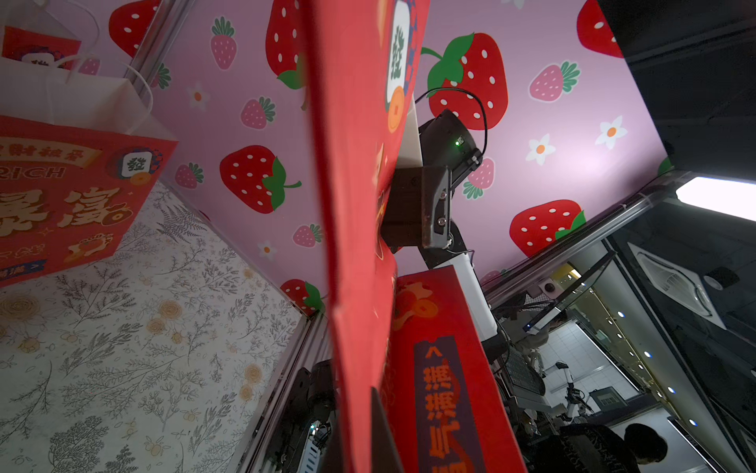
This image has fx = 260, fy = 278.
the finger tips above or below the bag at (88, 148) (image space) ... below
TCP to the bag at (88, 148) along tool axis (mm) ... 251
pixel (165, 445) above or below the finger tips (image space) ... below
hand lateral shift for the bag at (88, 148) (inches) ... 12.5 left
